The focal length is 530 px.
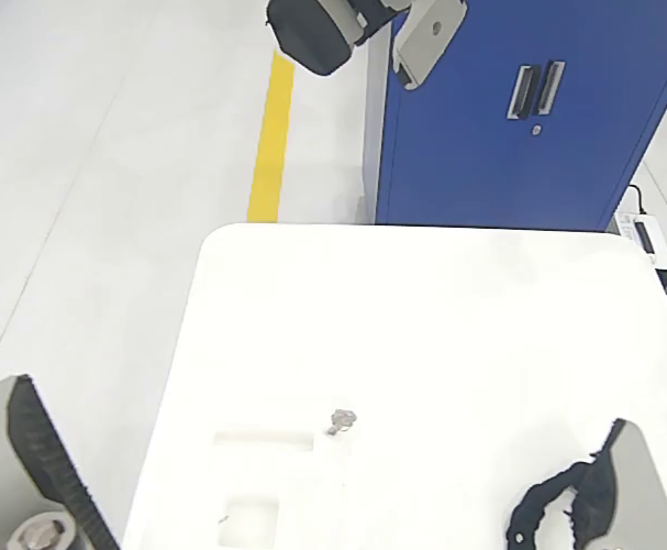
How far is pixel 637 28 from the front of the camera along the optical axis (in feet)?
3.680

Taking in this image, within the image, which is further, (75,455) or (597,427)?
(75,455)

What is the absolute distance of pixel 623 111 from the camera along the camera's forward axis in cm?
123.8

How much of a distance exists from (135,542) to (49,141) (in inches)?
80.68

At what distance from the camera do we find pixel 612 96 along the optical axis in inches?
47.85

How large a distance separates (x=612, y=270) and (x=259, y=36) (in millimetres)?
2390

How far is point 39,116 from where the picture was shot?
7.318 ft

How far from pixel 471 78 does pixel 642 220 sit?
889 mm

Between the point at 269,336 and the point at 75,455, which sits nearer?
the point at 269,336

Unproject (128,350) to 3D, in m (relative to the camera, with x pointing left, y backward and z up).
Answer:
(0.544, -1.380, -0.195)

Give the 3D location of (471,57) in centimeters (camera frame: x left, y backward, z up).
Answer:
(-27.8, -116.0, 42.9)

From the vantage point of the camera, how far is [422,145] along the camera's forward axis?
1.291 meters

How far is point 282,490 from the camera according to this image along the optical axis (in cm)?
44.4

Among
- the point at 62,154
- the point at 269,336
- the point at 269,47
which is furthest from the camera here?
the point at 269,47

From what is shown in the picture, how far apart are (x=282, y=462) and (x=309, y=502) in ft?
0.157

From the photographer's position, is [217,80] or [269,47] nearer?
[217,80]

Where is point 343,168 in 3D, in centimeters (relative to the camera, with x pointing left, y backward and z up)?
(-3.5, -196.7, 36.3)

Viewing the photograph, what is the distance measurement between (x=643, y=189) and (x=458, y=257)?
5.354ft

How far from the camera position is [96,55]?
2596 mm

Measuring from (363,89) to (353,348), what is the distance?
1.952 m

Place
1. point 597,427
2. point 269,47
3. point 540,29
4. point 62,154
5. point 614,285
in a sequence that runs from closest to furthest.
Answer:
point 597,427 < point 614,285 < point 540,29 < point 62,154 < point 269,47

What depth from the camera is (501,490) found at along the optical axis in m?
0.473

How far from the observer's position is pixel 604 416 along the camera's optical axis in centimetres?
53.4
